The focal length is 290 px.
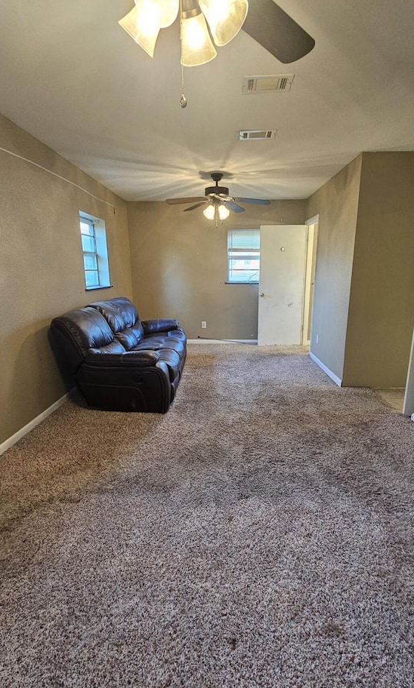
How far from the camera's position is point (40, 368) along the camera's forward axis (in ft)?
9.12

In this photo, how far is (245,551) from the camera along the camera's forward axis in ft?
5.00

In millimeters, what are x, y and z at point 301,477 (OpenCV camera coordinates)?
(635, 891, 2026)

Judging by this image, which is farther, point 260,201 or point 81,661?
point 260,201

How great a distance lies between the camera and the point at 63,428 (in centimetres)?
268

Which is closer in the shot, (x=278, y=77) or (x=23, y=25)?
(x=23, y=25)

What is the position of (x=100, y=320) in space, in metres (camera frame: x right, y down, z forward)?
(-1.18, -0.28, 3.28)

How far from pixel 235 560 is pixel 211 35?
2262 millimetres

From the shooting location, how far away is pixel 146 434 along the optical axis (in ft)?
8.44

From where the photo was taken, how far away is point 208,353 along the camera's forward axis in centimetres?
487

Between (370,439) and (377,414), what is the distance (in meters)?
0.49

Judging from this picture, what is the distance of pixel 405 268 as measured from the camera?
3130 millimetres

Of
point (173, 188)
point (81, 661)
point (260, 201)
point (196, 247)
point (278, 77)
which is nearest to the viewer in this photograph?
point (81, 661)

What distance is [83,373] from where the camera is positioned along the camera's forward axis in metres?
2.80

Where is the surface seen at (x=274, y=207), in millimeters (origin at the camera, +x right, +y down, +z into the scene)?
(1153, -2359, 4908)

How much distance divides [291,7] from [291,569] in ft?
8.56

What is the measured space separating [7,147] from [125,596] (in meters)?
3.06

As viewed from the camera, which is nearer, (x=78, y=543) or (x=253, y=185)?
(x=78, y=543)

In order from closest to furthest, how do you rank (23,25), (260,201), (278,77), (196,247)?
(23,25) → (278,77) → (260,201) → (196,247)

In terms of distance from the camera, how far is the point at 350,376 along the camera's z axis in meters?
3.44

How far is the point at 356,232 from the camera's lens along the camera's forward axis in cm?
308

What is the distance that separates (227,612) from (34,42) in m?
2.83

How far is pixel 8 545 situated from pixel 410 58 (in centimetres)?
336
